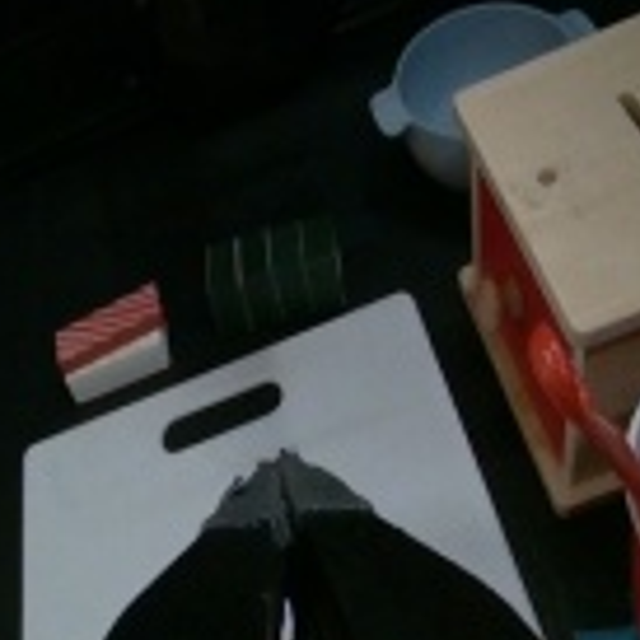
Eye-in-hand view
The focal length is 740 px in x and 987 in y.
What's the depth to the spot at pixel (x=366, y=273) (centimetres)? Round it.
I'd estimate 52 centimetres.
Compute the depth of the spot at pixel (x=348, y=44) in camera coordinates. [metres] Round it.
Maybe 0.68 metres.
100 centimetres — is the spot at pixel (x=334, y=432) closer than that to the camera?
Yes.
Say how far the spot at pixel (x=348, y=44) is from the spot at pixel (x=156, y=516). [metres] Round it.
Somewhere around 0.39 metres.
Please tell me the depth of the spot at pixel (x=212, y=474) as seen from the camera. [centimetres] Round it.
Close to 45 centimetres.
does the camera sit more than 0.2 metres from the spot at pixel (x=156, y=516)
Yes.
